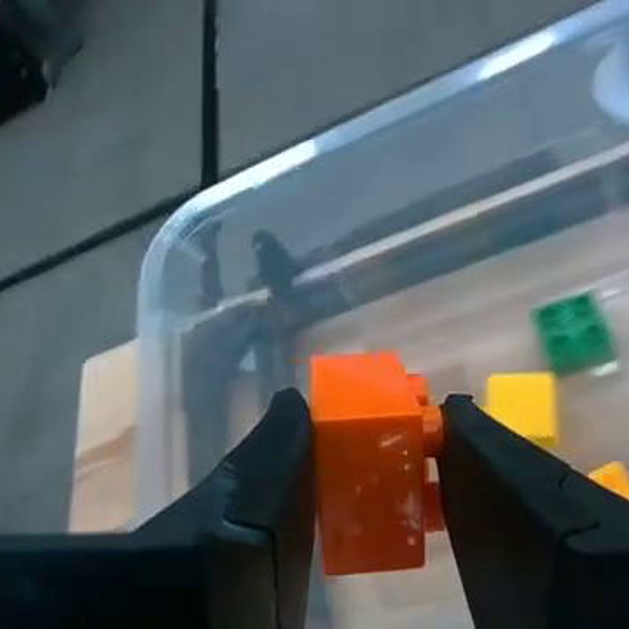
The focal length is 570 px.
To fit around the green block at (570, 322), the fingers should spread thirty-one millimetres.
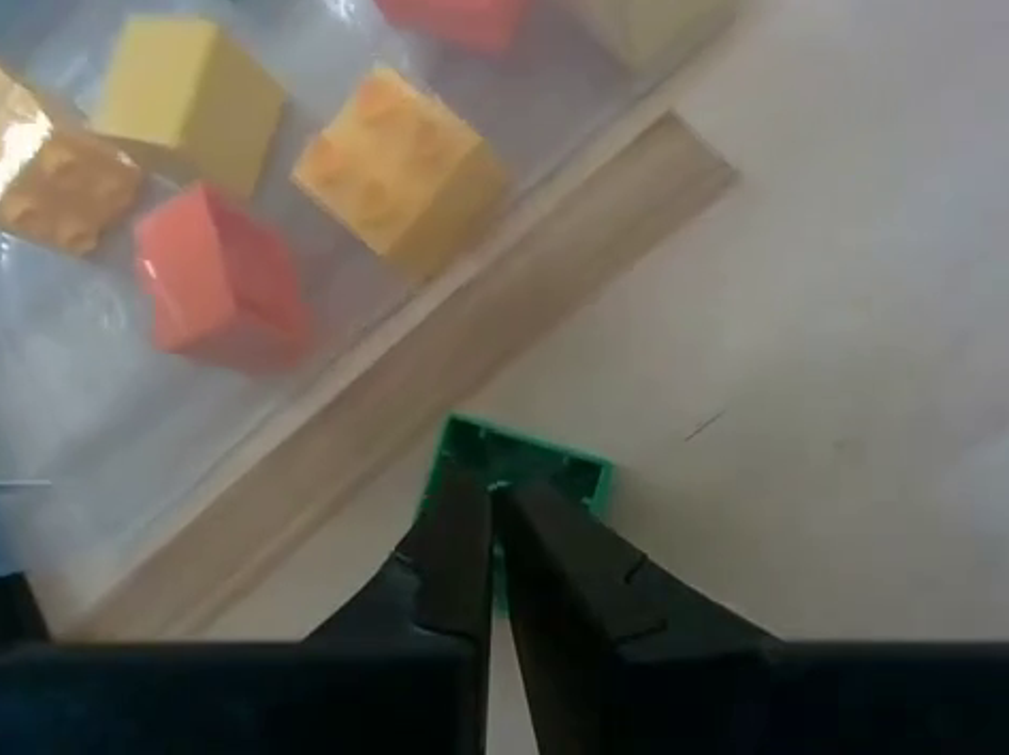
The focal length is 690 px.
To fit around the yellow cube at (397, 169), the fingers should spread forty-one millimetres.
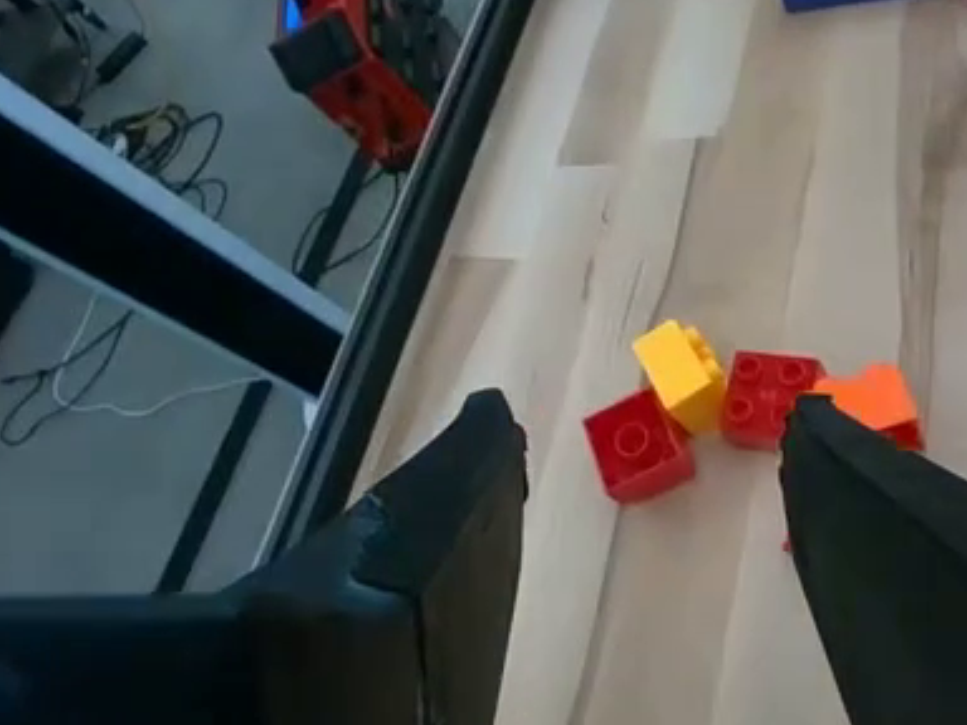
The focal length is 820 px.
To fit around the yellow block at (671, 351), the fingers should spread twenty-four millimetres.
